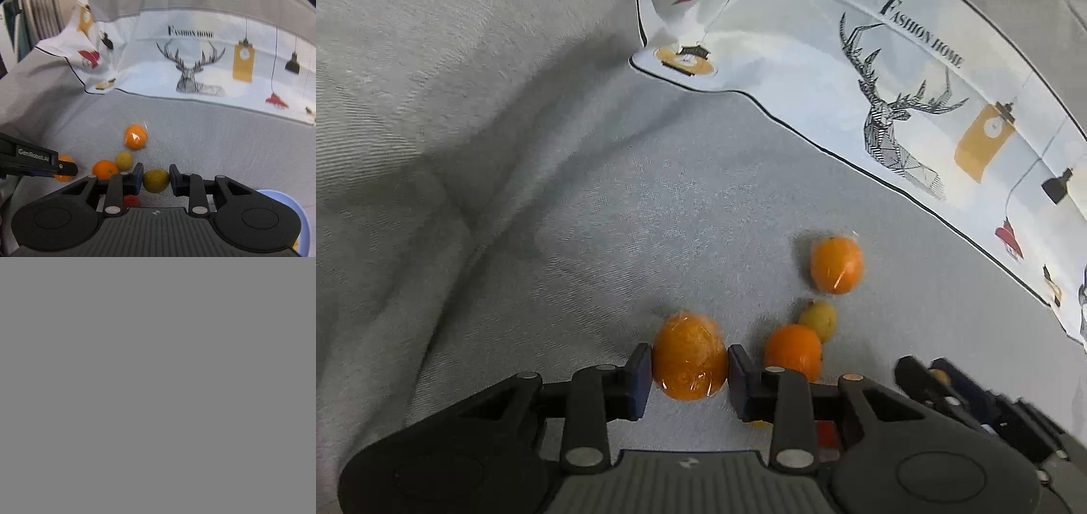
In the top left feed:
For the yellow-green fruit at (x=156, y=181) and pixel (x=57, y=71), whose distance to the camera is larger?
Pixel (x=57, y=71)
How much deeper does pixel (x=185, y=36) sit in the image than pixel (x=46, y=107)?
9.0 centimetres
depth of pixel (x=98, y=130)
27.0 centimetres
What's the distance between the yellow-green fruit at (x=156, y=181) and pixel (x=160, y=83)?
29.6 centimetres
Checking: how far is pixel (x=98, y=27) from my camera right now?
34.0 centimetres
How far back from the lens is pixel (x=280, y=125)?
23.8 centimetres
